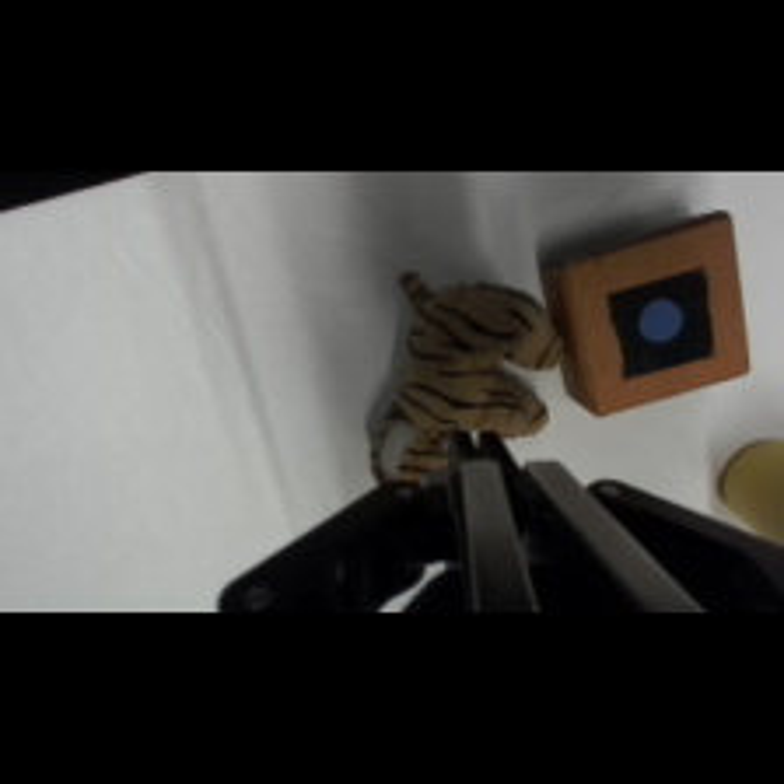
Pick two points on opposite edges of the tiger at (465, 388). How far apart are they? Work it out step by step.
Actual span ≈ 9.1 cm
Edges: (395, 375), (543, 404)
Apparent span = √((543 - 395)² + (404 - 375)²) = 151 px
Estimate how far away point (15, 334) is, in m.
0.27
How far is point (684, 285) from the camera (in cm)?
22.4
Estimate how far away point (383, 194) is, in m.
0.25
